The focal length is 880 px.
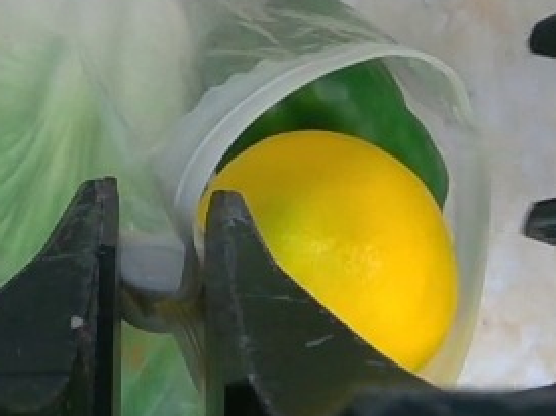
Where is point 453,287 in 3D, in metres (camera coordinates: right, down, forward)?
(0.039, 0.017, 0.210)

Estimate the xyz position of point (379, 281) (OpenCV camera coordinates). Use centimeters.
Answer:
(2.0, 1.5, 19.1)

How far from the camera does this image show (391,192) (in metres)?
0.202

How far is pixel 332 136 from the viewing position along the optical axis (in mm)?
212

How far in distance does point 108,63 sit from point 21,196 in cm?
4.7

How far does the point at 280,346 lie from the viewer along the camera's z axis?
84 mm

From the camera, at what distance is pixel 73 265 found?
0.104 meters

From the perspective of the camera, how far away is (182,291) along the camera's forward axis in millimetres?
128

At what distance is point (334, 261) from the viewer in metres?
0.188

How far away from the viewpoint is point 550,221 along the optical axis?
24.6 centimetres

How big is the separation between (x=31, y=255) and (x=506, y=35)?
0.275m

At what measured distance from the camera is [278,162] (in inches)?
7.92

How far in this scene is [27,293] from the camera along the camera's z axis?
9.5 cm

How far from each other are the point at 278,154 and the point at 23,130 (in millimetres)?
71

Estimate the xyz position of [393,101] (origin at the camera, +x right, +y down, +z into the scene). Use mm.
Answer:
(30, -29, 238)
